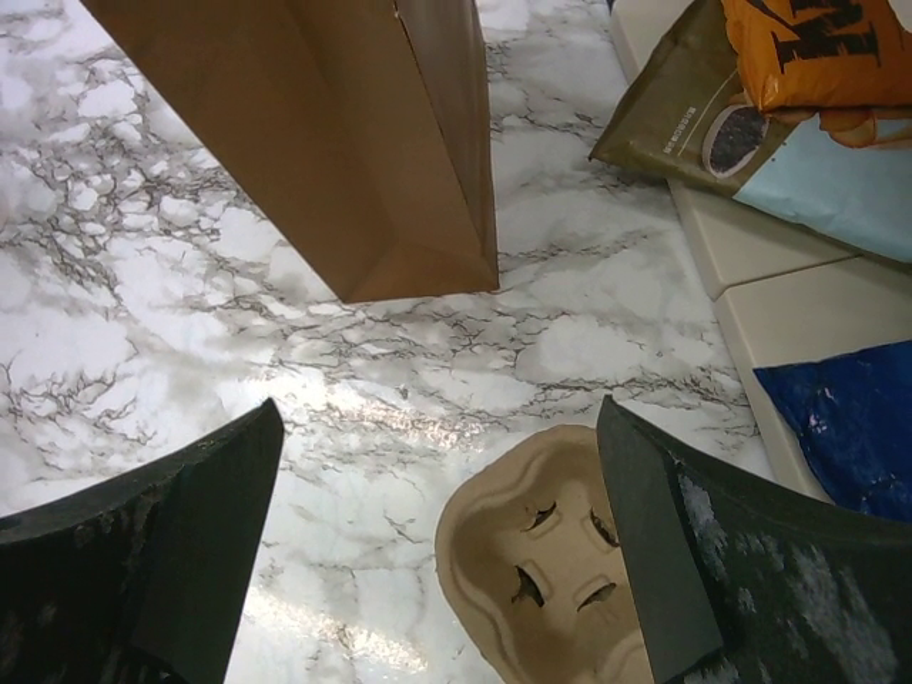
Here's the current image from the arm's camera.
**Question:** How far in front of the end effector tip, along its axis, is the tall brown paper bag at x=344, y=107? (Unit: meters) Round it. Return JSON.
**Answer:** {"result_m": 0.15}

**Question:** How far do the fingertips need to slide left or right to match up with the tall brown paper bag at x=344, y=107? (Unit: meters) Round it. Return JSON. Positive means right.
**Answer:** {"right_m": -0.04}

